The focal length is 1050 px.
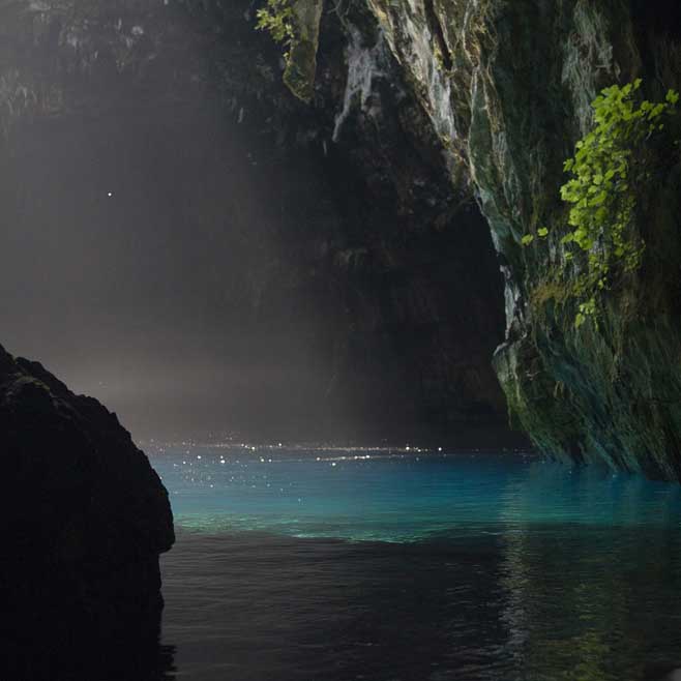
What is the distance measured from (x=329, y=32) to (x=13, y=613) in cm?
3847

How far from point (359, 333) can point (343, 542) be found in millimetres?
42287

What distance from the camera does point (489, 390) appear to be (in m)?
51.0

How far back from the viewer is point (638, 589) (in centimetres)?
875

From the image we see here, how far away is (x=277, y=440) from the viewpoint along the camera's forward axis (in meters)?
61.6

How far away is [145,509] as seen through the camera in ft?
25.8

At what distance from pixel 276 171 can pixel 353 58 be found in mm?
13622

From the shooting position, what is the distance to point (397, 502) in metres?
19.7

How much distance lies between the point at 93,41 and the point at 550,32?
35.9 meters

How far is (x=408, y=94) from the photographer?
40.2 metres

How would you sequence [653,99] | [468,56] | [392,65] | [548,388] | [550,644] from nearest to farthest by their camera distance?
[550,644] → [653,99] → [468,56] → [548,388] → [392,65]

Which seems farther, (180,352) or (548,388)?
(180,352)

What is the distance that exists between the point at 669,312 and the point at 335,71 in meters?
30.2

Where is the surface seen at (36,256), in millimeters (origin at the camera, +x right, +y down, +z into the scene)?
(-19007, -5278, 65625)

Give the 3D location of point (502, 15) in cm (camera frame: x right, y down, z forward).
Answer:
(297, -596, 1922)

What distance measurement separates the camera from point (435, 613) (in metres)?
7.80

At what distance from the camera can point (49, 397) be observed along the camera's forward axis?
7.49 m

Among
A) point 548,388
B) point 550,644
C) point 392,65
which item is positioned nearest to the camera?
point 550,644

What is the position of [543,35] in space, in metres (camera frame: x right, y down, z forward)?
(3.68, -5.52, 18.98)

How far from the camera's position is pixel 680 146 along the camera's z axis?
577 inches

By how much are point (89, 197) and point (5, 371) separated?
56.0m

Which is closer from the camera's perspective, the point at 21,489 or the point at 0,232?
the point at 21,489

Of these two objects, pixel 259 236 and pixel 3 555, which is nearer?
pixel 3 555
